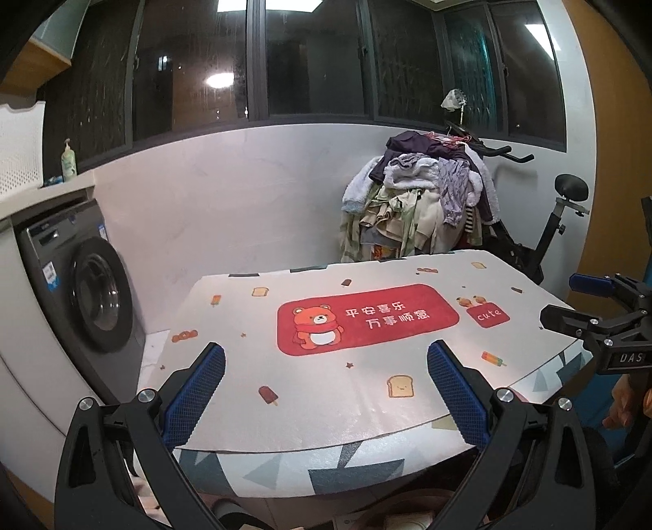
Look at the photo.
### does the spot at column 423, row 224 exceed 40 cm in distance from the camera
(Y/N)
Y

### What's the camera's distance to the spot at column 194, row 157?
The photo places the spot at column 194, row 157 at a depth of 97.8 cm.

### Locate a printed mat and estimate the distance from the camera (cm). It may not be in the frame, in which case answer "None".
column 326, row 404, 32.8 cm

